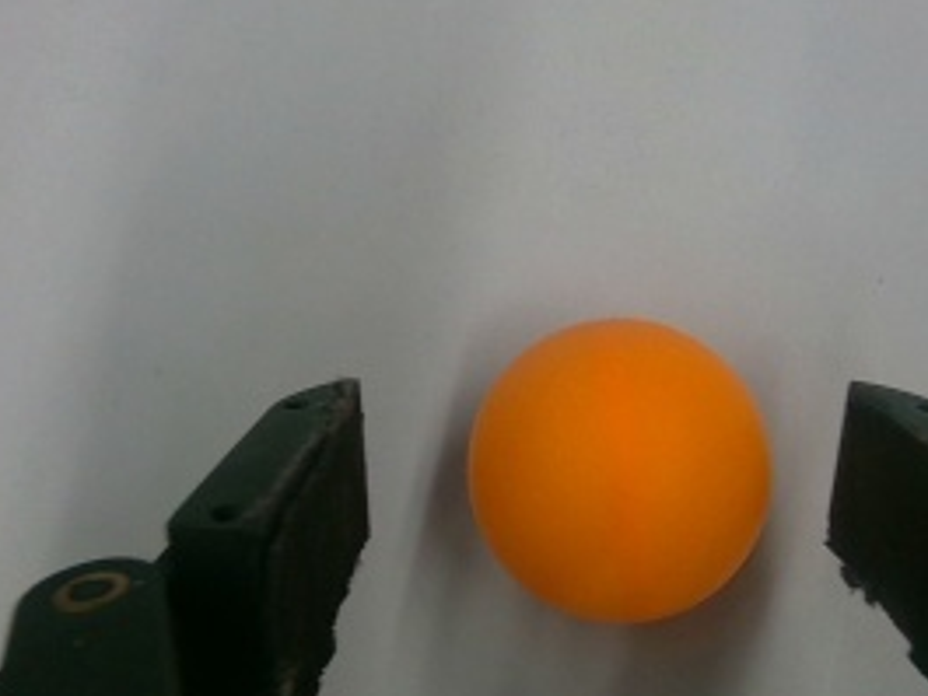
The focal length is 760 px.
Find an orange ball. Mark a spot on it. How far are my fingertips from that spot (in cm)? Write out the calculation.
Where the fingertips would meet: at (600, 435), depth ≈ 11.4 cm
Orange ball: at (621, 470), depth ≈ 9.3 cm
Ahead = object depth - fingertip depth = 9.3 - 11.4 = -2.1 cm
Right of the fingertips ≈ 0.1 cm
Down from the fingertips ≈ 0.3 cm
Straight-line distance = sqrt(ahead^2 + right^2 + down^2) = sqrt((-2.1)^2 + 0.1^2 + 0.3^2) = 2.1 cm
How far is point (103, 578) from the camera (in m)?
0.07
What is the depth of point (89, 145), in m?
0.15
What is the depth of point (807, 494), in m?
0.13
